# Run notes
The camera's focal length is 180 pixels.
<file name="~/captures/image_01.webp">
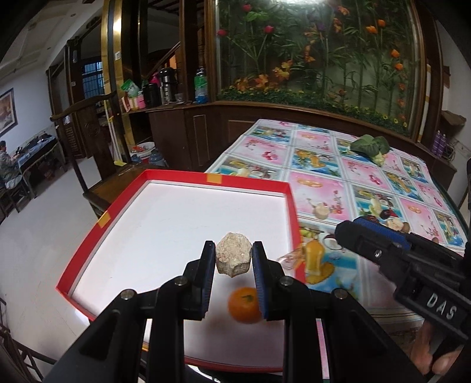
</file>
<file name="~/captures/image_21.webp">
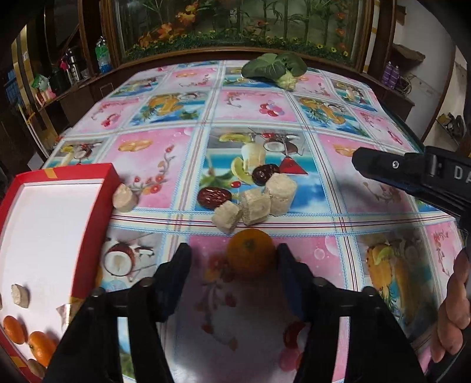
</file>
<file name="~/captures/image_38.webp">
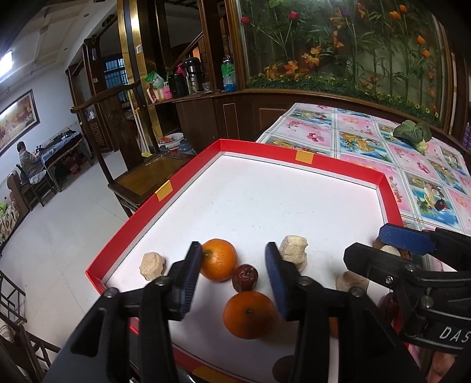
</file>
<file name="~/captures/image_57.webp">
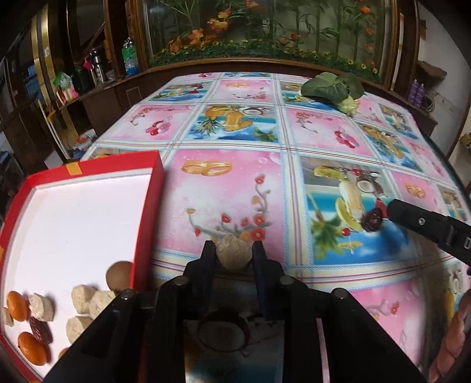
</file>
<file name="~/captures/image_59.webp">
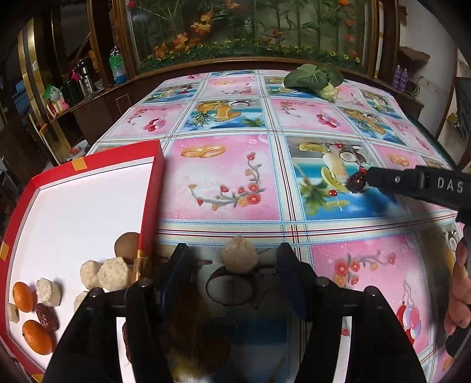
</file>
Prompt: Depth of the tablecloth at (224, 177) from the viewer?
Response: 17.8 cm

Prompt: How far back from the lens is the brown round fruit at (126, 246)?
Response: 10.5 cm

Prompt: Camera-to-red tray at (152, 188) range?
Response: 14.0 cm

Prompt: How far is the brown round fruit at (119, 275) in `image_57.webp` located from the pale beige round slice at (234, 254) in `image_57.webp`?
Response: 7.9 cm

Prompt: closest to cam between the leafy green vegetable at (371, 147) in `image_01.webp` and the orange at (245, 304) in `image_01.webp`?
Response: The orange

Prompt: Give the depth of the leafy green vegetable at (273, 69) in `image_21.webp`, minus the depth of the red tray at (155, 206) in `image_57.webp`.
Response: 15.2 cm

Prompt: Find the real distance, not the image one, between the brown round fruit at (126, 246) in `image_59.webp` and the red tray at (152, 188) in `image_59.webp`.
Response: 5.4 cm

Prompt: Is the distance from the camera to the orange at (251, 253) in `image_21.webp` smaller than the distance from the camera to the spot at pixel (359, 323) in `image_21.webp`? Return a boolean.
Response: False

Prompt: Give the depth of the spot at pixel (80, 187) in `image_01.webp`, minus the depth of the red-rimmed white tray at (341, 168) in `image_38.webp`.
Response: 152.5 cm

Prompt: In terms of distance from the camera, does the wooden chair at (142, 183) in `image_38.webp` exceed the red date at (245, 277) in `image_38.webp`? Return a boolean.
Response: True

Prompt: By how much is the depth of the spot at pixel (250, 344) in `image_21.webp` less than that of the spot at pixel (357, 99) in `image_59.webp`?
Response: 25.7 cm

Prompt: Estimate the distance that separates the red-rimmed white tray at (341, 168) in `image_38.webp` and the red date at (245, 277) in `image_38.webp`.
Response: 20.0 cm

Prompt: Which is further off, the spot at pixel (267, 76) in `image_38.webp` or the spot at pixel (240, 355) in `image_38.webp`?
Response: The spot at pixel (267, 76) in `image_38.webp`

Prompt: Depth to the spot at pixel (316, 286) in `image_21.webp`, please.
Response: 7.2 cm

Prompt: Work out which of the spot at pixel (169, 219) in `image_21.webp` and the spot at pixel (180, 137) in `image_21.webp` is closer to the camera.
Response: The spot at pixel (169, 219) in `image_21.webp`

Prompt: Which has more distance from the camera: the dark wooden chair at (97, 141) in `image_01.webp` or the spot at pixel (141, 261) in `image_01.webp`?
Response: The dark wooden chair at (97, 141) in `image_01.webp`

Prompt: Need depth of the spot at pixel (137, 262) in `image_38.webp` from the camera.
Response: 14.9 cm

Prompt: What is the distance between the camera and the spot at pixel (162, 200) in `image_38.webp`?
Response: 19.3 cm

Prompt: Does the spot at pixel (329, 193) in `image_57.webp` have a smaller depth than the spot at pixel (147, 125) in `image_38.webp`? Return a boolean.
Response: True

